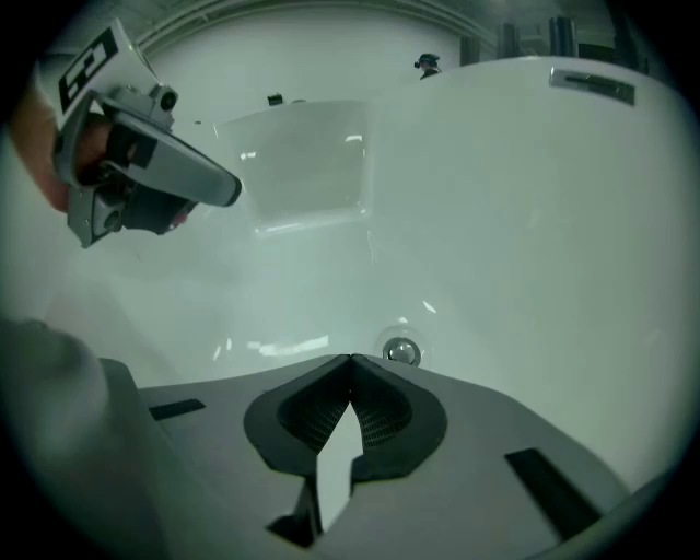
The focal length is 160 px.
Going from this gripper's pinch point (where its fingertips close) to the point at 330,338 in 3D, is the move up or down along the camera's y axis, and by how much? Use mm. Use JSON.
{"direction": "down", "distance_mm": 128}

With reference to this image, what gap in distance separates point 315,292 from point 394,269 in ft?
0.79

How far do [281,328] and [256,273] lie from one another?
0.660 ft

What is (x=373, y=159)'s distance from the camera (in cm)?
53.7

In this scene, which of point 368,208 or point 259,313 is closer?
point 259,313

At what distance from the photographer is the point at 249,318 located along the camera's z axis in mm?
446

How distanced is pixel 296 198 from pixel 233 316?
0.46 m

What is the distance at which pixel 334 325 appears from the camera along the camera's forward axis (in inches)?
17.58

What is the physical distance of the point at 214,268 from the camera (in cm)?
45.6

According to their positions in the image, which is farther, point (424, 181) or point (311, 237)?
point (311, 237)

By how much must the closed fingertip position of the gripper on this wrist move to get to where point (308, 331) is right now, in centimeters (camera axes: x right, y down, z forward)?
(-11.4, 11.6, 33.7)

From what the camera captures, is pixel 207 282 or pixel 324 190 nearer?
pixel 207 282

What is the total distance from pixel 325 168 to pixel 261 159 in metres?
0.24

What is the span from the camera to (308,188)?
0.57 metres

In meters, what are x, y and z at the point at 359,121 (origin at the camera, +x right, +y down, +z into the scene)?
(0.028, -0.567, 0.498)

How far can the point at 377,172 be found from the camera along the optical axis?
527 mm

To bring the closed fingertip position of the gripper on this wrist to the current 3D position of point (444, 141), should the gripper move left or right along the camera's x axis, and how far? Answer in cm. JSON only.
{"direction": "right", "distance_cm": 19.8}

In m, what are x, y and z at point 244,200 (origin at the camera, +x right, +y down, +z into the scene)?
(-0.398, -0.265, 0.524)

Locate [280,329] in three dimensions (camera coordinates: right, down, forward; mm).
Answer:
(-206, 167, 444)

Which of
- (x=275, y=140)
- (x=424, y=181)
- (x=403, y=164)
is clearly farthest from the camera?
(x=275, y=140)

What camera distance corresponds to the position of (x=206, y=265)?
17.09 inches

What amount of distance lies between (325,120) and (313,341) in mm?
753

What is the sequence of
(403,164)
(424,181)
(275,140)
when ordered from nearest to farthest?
(424,181)
(403,164)
(275,140)

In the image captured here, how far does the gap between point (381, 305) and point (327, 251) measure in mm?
251

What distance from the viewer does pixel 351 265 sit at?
0.51 metres

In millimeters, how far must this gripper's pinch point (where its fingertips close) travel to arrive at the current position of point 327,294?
384

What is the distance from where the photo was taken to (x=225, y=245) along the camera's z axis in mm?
489
